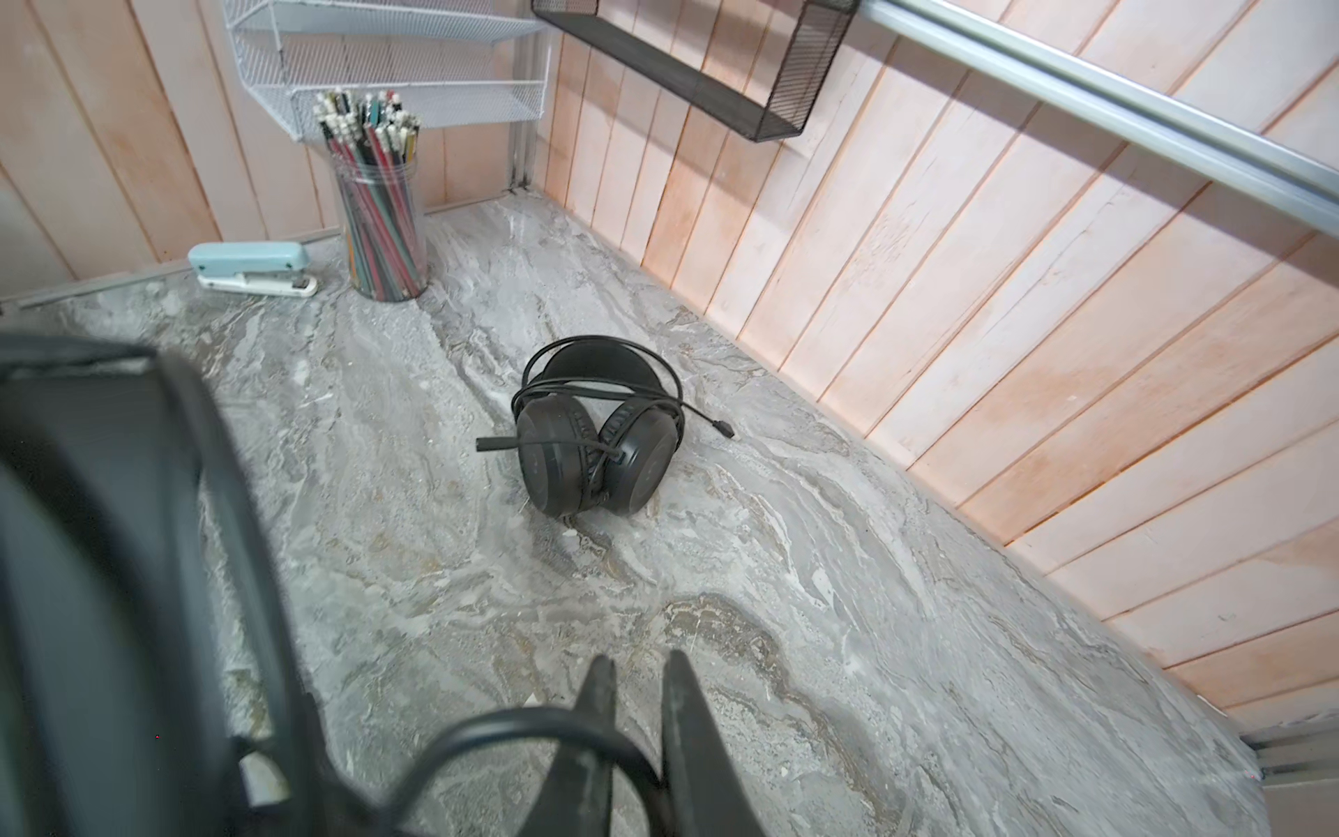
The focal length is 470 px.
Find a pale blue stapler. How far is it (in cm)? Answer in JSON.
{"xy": [234, 266], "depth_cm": 48.5}
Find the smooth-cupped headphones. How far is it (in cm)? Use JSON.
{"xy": [583, 469], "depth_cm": 37.5}
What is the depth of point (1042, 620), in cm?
50.4
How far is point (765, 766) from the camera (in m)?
0.350
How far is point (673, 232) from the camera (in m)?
0.719
